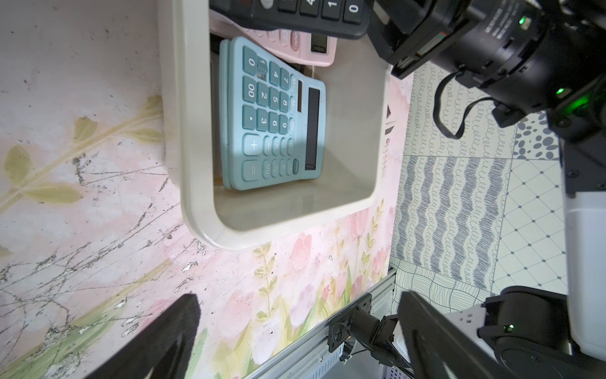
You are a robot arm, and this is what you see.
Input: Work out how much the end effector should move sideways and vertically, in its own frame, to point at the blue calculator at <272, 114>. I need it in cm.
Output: It's 2.6 centimetres to the left and 5.1 centimetres up.
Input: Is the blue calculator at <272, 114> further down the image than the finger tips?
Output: No.
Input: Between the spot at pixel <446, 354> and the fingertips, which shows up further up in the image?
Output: In the image, the fingertips appear further up.
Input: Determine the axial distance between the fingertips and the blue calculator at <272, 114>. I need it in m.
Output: Still 0.154 metres.
